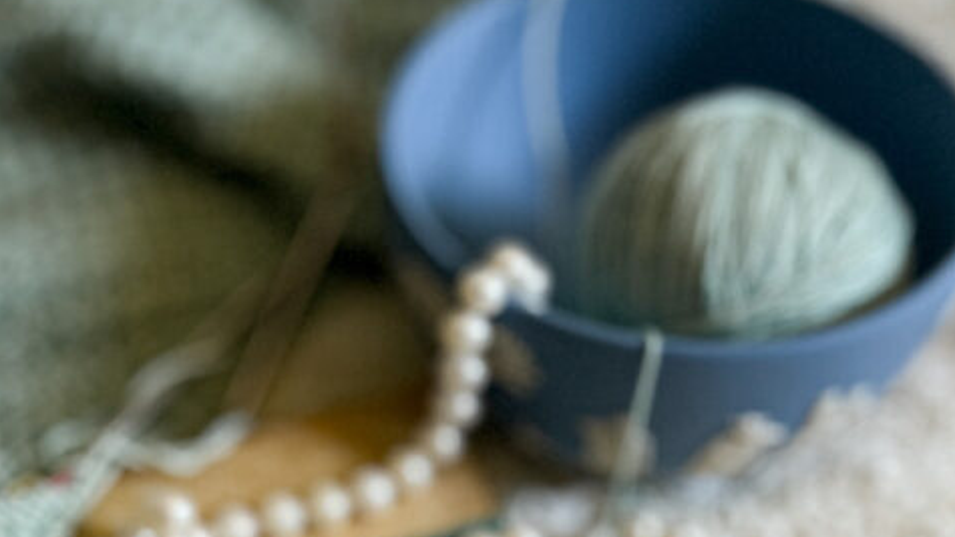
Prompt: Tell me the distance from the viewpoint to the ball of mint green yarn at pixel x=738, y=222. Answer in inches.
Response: 18.1 inches

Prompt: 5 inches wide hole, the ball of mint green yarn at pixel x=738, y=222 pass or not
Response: yes

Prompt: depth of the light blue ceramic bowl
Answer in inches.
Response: 21.5 inches

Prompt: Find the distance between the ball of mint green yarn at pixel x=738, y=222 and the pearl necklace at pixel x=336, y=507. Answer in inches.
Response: 4.0 inches

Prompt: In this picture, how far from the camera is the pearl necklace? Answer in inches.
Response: 18.9 inches

